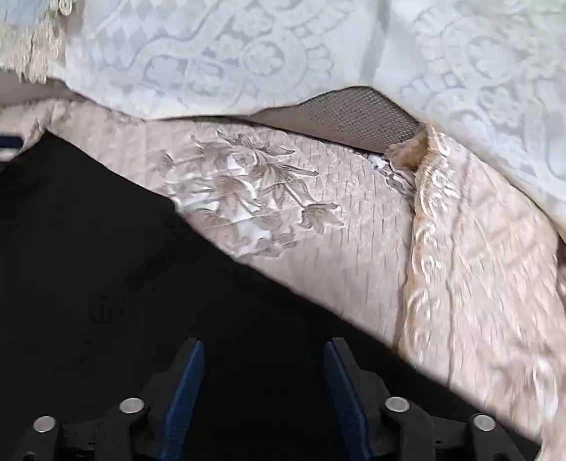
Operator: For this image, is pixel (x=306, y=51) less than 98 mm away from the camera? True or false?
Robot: False.
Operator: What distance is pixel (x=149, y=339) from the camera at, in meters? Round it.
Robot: 0.14 m.
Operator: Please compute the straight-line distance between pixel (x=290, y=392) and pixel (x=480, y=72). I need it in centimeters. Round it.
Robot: Around 25 cm.
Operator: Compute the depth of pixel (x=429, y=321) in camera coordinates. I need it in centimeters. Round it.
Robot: Its depth is about 16 cm.
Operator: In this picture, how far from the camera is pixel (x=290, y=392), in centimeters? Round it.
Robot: Estimated at 13 cm.
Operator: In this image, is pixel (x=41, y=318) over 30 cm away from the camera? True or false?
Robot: False.
